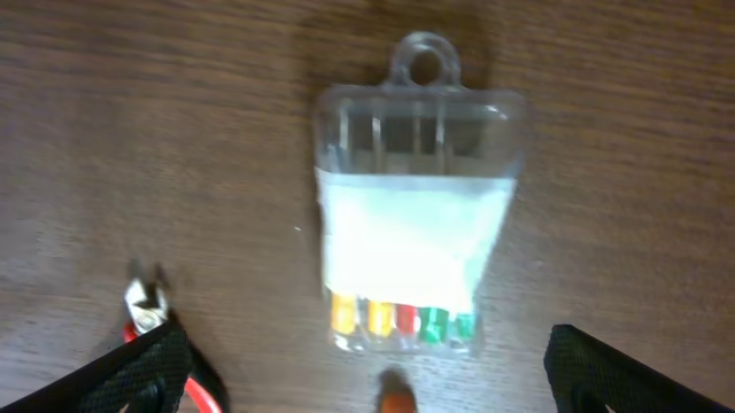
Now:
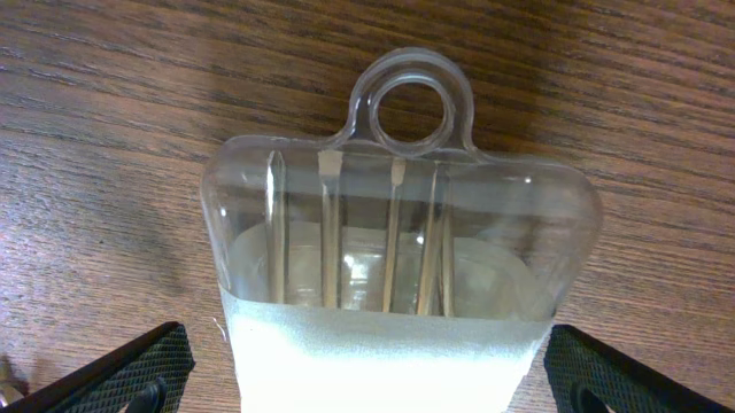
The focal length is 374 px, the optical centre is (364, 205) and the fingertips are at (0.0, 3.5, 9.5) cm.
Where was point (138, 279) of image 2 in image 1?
[249, 200]
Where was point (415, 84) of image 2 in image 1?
[426, 51]
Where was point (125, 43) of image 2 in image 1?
[257, 44]
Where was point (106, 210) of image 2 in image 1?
[234, 151]
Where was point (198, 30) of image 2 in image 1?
[298, 36]
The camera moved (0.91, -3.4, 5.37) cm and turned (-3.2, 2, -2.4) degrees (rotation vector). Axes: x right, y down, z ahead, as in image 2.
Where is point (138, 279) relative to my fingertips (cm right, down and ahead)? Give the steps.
In image 1: (249, 200)
Lens distortion: small
With the camera's turn undone = (249, 200) rotated by (3.2, -2, 2.4) degrees = (235, 174)
Disparity in y = 174 - 279 = -105 px
Pixels from centre = 174 - 205 = -31 px
Depth = (focal length * move down - pixels from centre * move ahead) / disparity = (374 * (-3.4) - (-31) * 5.37) / (-105) = (-1271.6 - (-166.47)) / (-105) = -1105.13 / (-105) = 10.5 cm
Right of the camera = (x - centre x) * depth / focal length = (138 - 364) * 10.5 / 374 = -6.3 cm
Down from the camera = (y - centre y) * depth / focal length = (279 - 205) * 10.5 / 374 = 2.1 cm
From the fingertips = (right, down, depth) - fingertips = (-6.3, 2.1, 10.5) - (0.0, 3.5, 9.5) = (-6.3, -1.4, 1.0) cm
Between the fingers? no
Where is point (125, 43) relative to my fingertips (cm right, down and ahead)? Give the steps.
In image 1: (257, 44)
Lens distortion: small
With the camera's turn undone = (257, 44) rotated by (3.2, -2, 2.4) degrees = (247, 12)
Disparity in x = 247 - 125 = 122 px
Pixels from centre = 247 - 364 = -117 px
Depth = (focal length * move right - pixels from centre * move ahead) / disparity = (374 * 0.91 - (-117) * 5.37) / 122 = (340.34 - (-628.29)) / 122 = 968.63 / 122 = 7.9 cm
Right of the camera = (x - centre x) * depth / focal length = (125 - 364) * 7.9 / 374 = -5.0 cm
Down from the camera = (y - centre y) * depth / focal length = (43 - 205) * 7.9 / 374 = -3.4 cm
From the fingertips = (right, down, depth) - fingertips = (-5.0, -3.4, 7.9) - (0.0, 3.5, 9.5) = (-5.0, -6.9, -1.6) cm
Between the fingers? no
